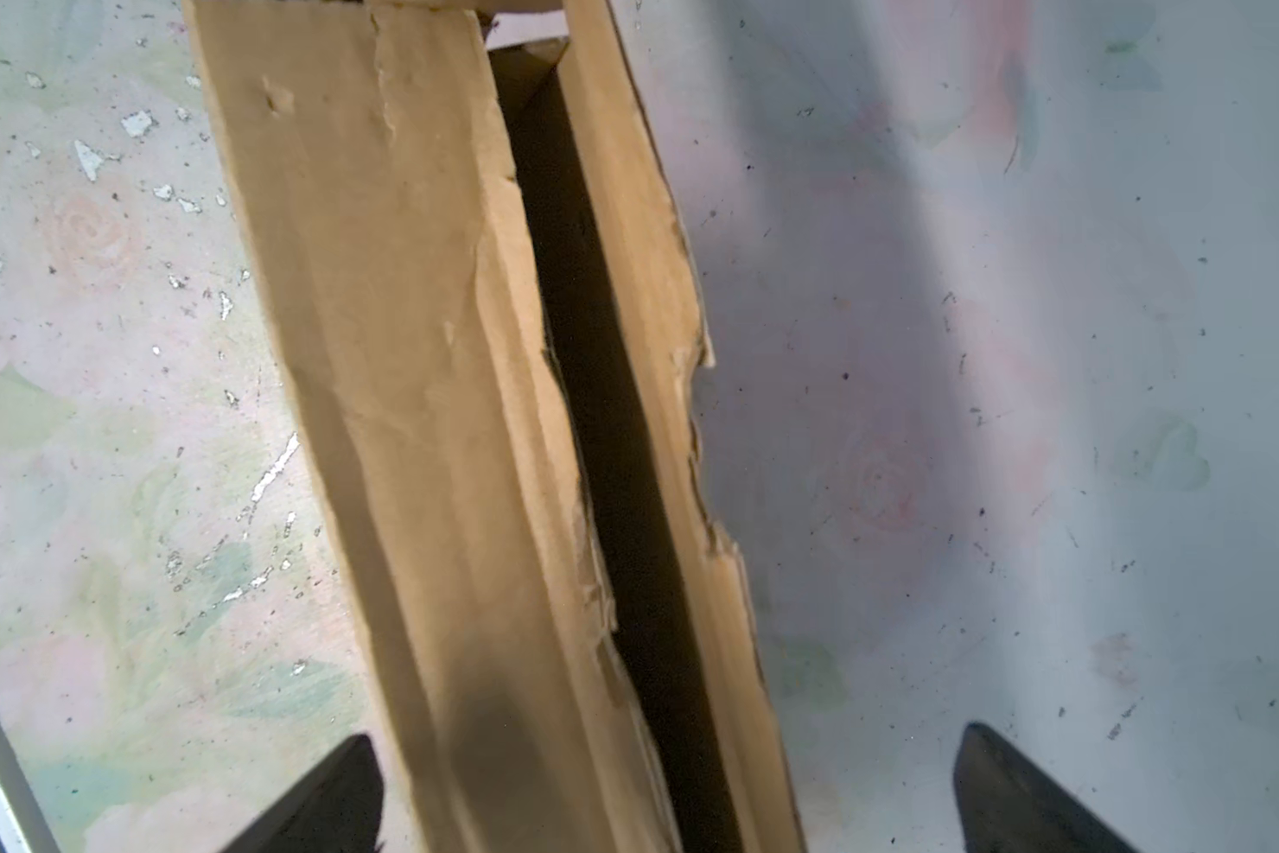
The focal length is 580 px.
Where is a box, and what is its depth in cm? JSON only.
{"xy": [462, 232], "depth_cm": 11.2}
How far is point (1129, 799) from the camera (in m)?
0.308
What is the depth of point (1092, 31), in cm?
29.1
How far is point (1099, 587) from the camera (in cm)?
30.2
